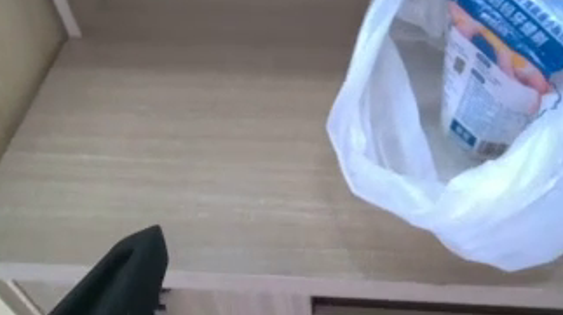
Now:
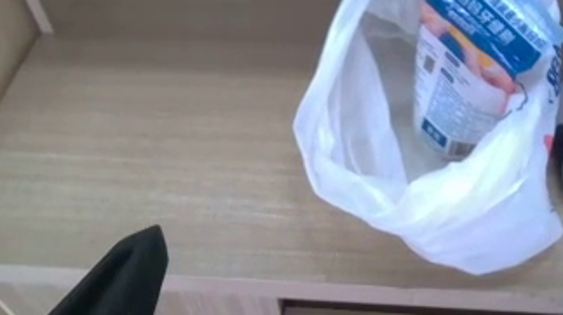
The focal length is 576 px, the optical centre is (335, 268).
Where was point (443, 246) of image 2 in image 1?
[479, 243]
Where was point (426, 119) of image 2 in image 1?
[455, 119]
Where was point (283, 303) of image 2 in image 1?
[314, 301]
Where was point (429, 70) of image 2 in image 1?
[459, 71]
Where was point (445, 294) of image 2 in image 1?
[479, 291]
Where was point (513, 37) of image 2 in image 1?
[546, 38]
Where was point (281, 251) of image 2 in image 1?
[316, 249]
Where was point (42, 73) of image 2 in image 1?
[72, 76]
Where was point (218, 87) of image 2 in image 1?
[246, 89]
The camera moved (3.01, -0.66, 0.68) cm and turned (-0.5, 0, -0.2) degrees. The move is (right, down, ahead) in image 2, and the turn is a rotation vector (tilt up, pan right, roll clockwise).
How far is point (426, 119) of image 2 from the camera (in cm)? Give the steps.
In image 1: (455, 119)
Lens distortion: small
Without the rotation = (455, 119) rotated by (0.5, 0, 0.2) degrees = (456, 114)
Shift in x = 456 - 426 = 30 px
Pixels from centre = 456 - 335 = 121 px
Depth = (focal length · move right - pixels from centre · move ahead) / shift = (576 · 3.01 - 121 · 0.68) / 30 = (1733.76 - 82.28) / 30 = 1651.48 / 30 = 55.0 cm
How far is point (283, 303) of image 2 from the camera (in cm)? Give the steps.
In image 1: (314, 301)
Lens distortion: small
Without the rotation = (314, 301) rotated by (0.5, 0, 0.2) degrees = (314, 296)
Shift in x = 314 - 283 = 31 px
Pixels from centre = 314 - 335 = -21 px
Depth = (focal length · move right - pixels from centre · move ahead) / shift = (576 · 3.01 - (-21) · 0.68) / 31 = (1733.76 - (-14.28)) / 31 = 1748.04 / 31 = 56.4 cm
